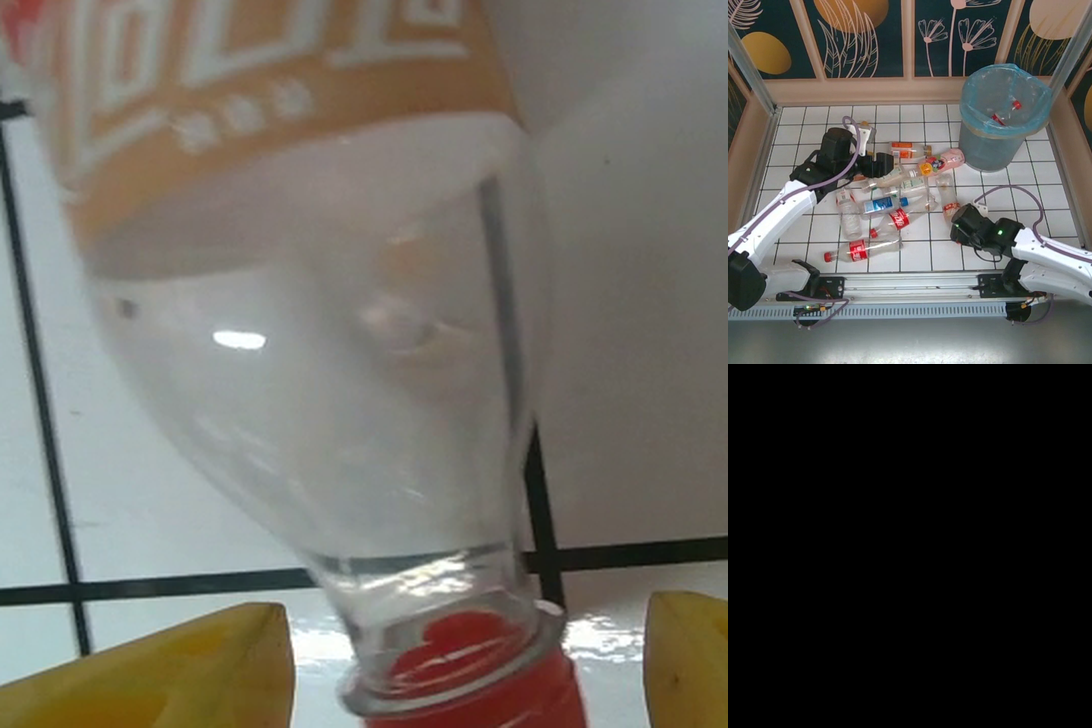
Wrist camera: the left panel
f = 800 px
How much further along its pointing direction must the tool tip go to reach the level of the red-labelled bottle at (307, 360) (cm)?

1 cm

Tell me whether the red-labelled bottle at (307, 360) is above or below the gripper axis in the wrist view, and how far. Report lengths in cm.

3 cm up

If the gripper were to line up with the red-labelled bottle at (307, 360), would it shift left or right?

left

